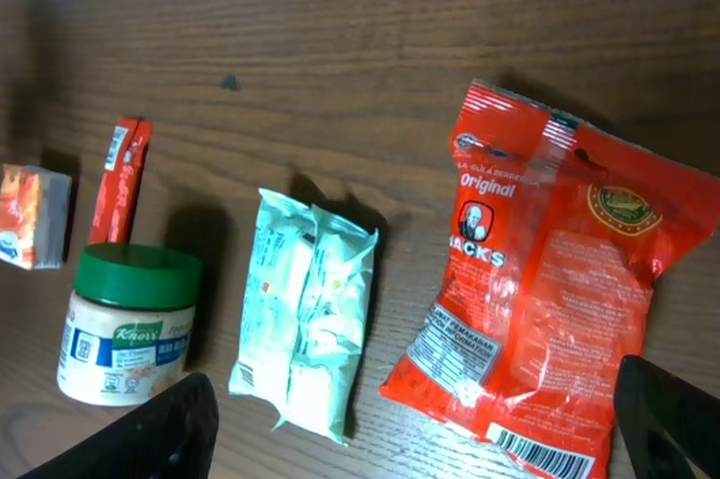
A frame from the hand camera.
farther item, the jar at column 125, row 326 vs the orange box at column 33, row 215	The orange box.
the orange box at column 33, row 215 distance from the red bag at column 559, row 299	0.37 metres.
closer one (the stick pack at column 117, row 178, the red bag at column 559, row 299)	The red bag.
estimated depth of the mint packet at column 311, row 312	0.23 metres.
